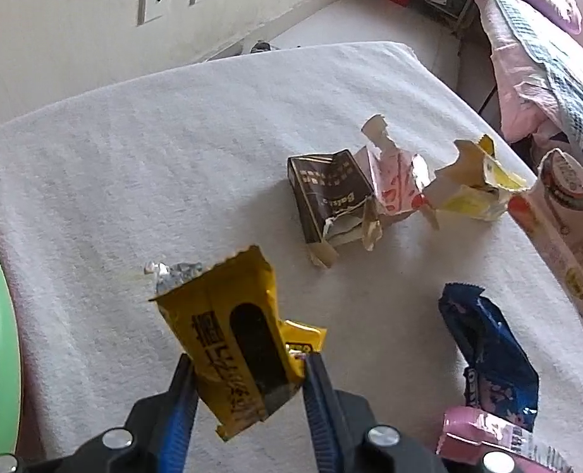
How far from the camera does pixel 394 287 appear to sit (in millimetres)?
263

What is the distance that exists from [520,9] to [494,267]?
1.646 meters

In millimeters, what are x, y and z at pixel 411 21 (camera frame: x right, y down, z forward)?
(726, -1271, 1963)

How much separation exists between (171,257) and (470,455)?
211mm

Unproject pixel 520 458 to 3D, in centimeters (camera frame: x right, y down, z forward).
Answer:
(13.5, 12.2, 16.7)

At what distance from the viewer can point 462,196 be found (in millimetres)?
260

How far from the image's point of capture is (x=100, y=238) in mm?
222

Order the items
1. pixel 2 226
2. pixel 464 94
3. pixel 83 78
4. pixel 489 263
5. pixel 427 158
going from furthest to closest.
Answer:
pixel 464 94 > pixel 83 78 > pixel 427 158 > pixel 489 263 > pixel 2 226

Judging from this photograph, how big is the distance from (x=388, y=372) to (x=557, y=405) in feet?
0.571

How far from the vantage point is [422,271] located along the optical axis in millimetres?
278

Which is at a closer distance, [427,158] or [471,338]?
[471,338]

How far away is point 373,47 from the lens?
1.576 feet

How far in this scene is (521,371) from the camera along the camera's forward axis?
0.209 metres

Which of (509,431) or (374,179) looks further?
(374,179)

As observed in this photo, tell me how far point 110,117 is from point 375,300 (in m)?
0.248

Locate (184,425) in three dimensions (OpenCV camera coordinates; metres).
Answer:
(-0.027, 0.048, 0.088)

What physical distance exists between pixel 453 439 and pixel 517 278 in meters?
0.188

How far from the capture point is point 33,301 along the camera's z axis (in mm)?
186

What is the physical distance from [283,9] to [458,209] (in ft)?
4.273

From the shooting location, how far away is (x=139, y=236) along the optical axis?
23.1 centimetres

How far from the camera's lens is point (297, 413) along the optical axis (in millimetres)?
196

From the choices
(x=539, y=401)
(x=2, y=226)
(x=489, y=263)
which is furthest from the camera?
(x=489, y=263)

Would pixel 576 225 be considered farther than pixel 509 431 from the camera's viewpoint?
No
